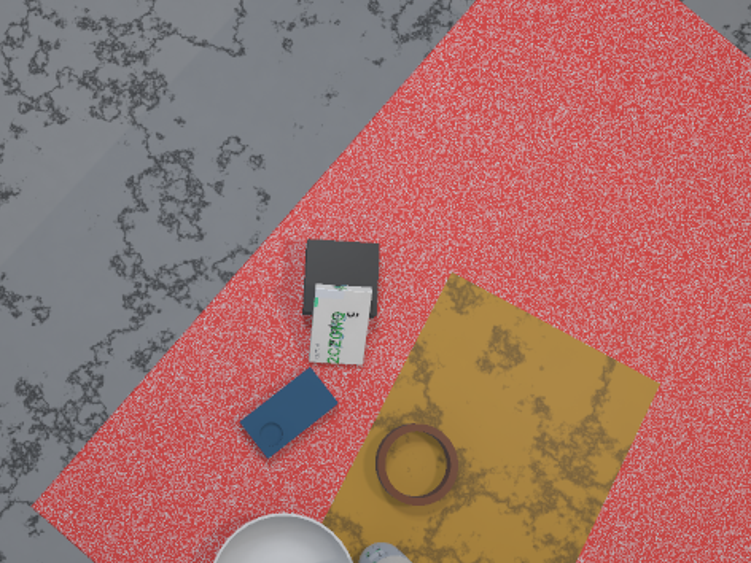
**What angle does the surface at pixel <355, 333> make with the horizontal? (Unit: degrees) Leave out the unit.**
38

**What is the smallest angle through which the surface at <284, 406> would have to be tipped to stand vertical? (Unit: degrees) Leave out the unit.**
90

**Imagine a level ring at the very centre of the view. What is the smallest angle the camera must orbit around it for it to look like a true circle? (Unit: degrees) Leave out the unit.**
11

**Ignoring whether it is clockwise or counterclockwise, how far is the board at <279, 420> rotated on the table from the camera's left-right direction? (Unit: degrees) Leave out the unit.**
39

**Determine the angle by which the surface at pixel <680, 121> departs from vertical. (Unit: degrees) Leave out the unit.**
90

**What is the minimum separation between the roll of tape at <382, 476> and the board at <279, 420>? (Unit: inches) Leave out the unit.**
3

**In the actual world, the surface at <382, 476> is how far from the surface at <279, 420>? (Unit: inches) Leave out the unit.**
5

